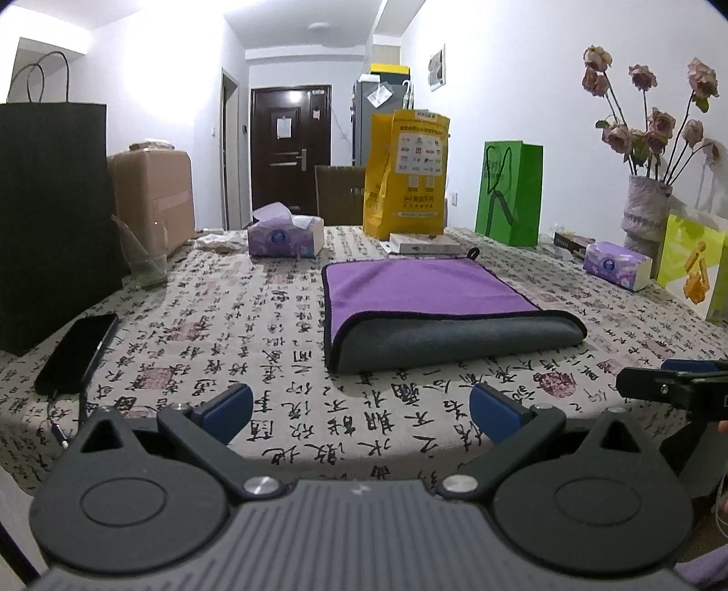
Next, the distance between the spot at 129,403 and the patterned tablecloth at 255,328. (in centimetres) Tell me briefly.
16.9 centimeters
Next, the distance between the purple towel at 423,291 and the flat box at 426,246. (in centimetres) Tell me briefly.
22.0 centimeters
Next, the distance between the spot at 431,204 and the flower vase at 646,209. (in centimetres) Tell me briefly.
53.8 centimeters
